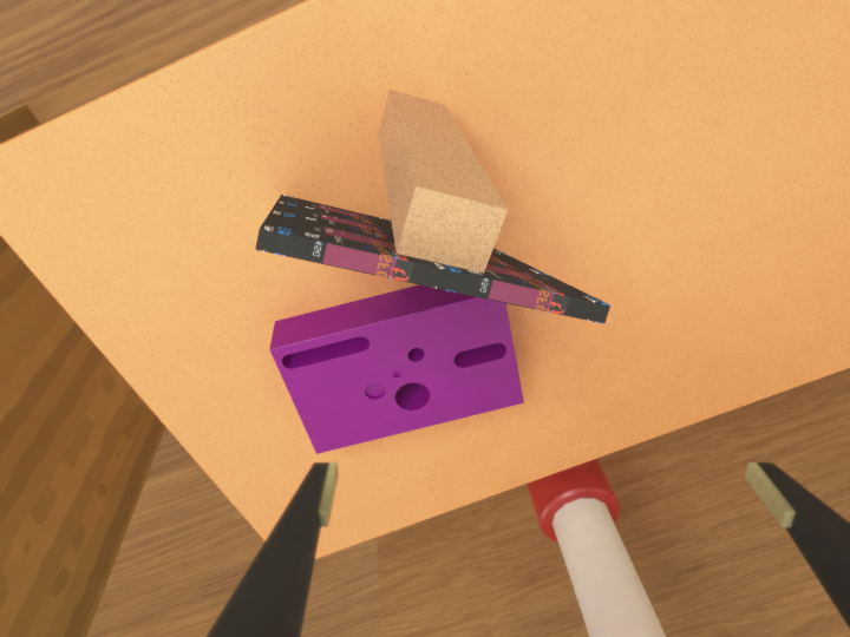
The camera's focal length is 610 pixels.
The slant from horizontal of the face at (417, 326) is 0°.
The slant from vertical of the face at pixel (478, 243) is 90°.
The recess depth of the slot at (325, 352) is 0.017 m.
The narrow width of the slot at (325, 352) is 0.015 m.
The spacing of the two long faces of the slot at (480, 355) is 0.017 m.
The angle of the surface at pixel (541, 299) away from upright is 73°.
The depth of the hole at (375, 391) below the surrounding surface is 0.004 m.
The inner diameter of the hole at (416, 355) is 0.014 m.
